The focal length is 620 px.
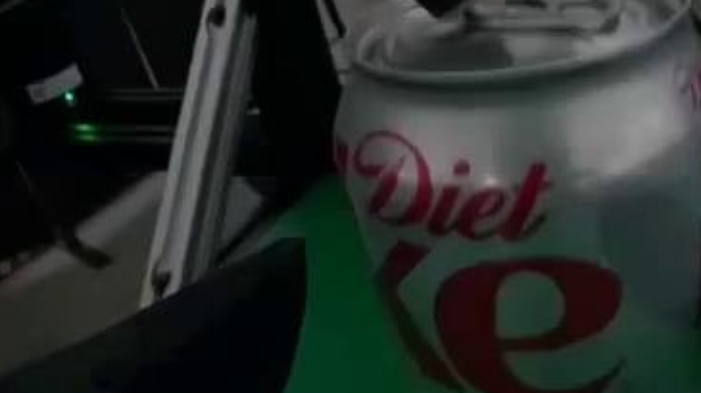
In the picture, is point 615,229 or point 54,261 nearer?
point 615,229

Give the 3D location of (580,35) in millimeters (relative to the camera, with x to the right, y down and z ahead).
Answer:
(31, -22, 80)

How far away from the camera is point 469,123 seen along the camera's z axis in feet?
0.256

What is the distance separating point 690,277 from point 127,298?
186.6 centimetres

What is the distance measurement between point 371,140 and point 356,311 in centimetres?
15.1

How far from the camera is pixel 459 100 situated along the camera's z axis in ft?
0.257

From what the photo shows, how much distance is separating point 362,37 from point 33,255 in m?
2.255

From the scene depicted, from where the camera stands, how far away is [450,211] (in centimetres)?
8.1

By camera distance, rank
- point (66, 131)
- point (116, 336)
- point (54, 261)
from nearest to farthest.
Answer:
point (116, 336) → point (66, 131) → point (54, 261)

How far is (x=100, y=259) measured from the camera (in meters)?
2.030

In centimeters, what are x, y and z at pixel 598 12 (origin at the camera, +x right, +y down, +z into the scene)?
(3.6, -2.7, 8.5)

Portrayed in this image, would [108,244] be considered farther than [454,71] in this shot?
Yes

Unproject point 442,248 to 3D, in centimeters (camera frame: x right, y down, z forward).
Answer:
(1.3, 0.7, 8.5)

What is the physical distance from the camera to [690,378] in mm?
95

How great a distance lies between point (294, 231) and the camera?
285mm

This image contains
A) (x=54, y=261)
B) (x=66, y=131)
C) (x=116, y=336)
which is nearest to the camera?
(x=116, y=336)

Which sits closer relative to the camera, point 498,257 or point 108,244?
point 498,257

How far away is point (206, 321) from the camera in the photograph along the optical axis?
0.076 metres

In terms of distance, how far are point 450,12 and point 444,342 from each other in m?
0.051

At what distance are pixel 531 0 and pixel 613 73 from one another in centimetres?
2.4

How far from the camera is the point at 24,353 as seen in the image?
1736mm

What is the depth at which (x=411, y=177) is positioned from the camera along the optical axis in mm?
83

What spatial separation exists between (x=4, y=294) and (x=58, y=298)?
21.7 centimetres
